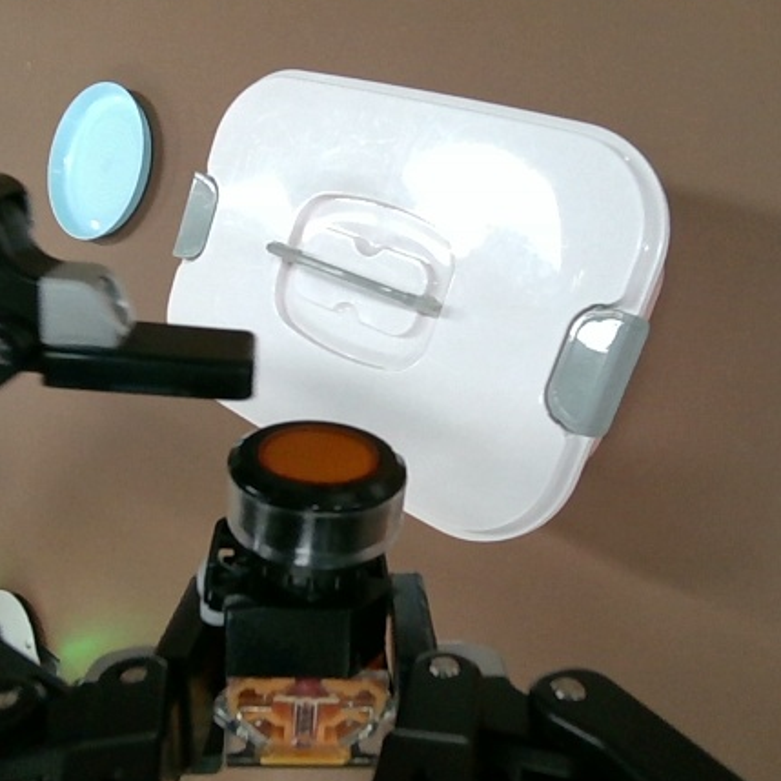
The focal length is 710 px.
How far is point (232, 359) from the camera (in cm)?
19.7
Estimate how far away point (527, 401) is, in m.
0.376
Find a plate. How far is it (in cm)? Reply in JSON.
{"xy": [102, 142], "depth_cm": 83.0}
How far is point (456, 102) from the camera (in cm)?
41.1
